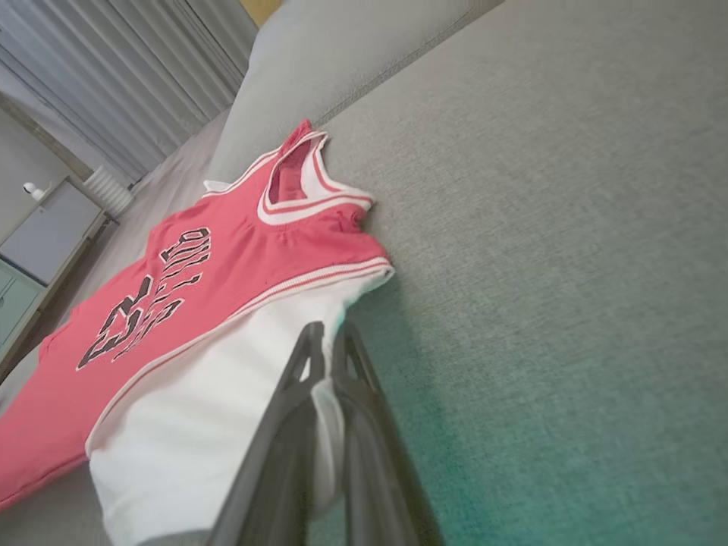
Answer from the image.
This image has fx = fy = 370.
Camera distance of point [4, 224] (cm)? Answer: ~227.7 cm
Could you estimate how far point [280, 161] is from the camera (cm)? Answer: ~32.5 cm
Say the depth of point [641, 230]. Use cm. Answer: ~14.5 cm
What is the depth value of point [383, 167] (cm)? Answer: ~25.6 cm
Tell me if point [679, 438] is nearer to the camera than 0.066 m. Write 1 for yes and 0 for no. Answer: 0
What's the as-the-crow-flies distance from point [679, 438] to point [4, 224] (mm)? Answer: ~3352 mm
